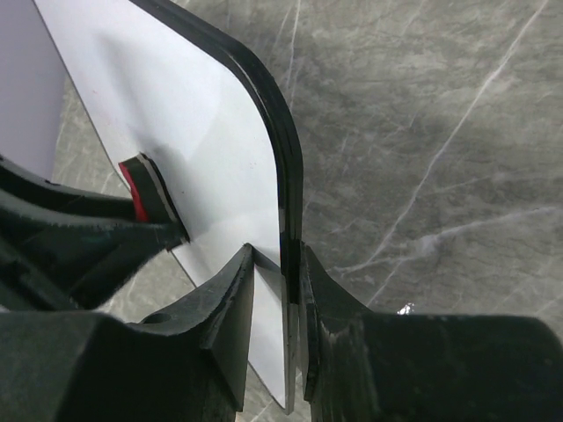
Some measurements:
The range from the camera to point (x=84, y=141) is 613 millimetres.
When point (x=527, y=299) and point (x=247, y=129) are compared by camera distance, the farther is point (x=527, y=299).
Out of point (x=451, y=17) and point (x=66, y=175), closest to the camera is point (x=451, y=17).
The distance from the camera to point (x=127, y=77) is 198 millimetres.
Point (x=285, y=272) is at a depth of 109 millimetres.
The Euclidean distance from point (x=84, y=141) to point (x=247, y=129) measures 616 millimetres.
